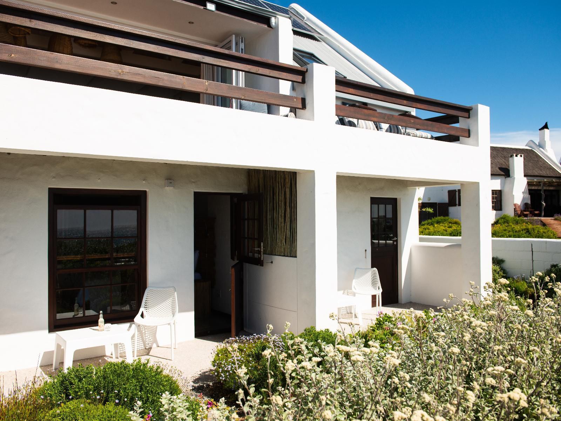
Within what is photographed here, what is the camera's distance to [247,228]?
26.2 feet

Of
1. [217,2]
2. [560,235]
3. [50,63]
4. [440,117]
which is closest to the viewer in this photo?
[50,63]

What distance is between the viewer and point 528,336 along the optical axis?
3854mm

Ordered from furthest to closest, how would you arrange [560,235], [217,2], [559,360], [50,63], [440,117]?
[560,235]
[440,117]
[217,2]
[50,63]
[559,360]

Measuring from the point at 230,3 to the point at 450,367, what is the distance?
249 inches

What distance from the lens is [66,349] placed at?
17.8 feet

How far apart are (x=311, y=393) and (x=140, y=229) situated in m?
5.15

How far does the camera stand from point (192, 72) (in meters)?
9.08

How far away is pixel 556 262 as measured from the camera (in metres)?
10.2

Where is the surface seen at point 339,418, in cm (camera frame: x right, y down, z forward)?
(36, 128, 260)

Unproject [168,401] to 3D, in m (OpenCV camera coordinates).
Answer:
(-0.78, 1.32, 2.92)

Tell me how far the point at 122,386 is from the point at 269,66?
451 centimetres

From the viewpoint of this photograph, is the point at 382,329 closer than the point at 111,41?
No

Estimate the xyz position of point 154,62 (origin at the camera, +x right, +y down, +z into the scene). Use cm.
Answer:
(-264, -309, 883)

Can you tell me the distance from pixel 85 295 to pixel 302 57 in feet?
23.1

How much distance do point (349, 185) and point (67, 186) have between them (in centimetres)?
585

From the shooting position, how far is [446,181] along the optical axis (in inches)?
339

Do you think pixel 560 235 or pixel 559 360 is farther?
pixel 560 235

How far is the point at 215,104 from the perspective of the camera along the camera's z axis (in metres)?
7.94

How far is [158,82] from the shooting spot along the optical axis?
5105 mm

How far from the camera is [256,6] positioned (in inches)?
290

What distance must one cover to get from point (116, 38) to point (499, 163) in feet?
95.7

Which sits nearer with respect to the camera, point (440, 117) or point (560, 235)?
point (440, 117)
